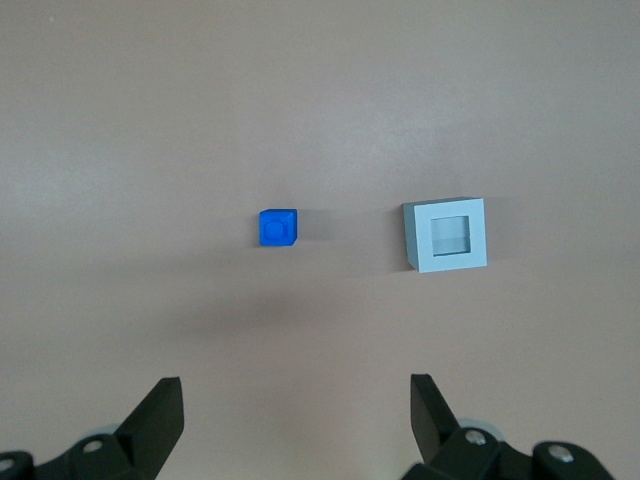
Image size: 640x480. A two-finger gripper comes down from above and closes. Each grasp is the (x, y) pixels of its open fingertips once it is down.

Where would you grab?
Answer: [[255, 227], [302, 227]]

